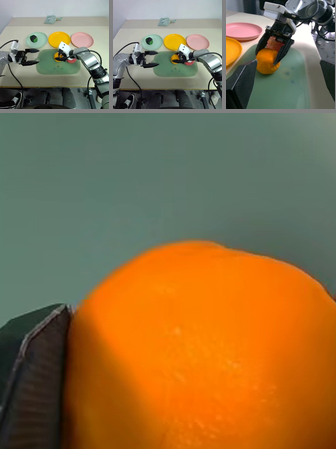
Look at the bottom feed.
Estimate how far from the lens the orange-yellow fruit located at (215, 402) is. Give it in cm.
around 7.4 centimetres
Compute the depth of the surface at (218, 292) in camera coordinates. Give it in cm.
around 8.1 centimetres
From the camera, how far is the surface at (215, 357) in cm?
around 7.6 centimetres
